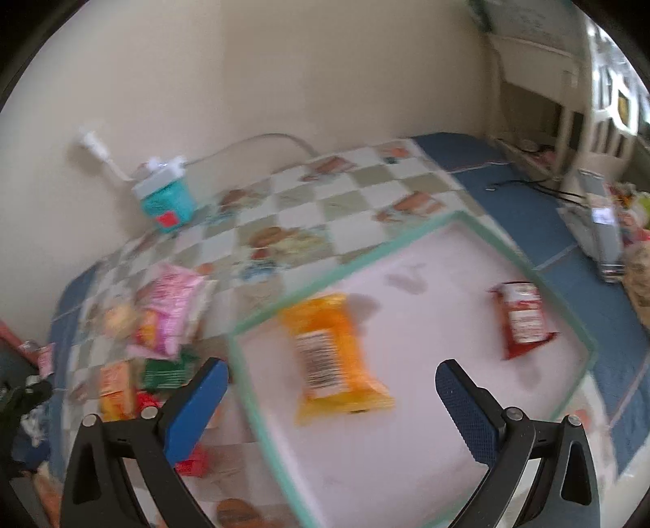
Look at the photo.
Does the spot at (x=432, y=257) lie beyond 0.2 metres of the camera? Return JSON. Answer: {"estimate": true}
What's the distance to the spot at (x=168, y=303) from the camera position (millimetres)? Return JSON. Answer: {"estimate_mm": 210}
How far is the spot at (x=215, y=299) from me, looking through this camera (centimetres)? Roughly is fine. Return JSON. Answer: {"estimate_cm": 29}
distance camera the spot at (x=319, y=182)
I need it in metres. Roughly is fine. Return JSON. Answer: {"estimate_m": 0.40}
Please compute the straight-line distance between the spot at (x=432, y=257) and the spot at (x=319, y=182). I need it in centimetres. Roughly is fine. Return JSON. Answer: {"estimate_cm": 24}
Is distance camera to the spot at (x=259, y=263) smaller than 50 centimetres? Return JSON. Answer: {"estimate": true}
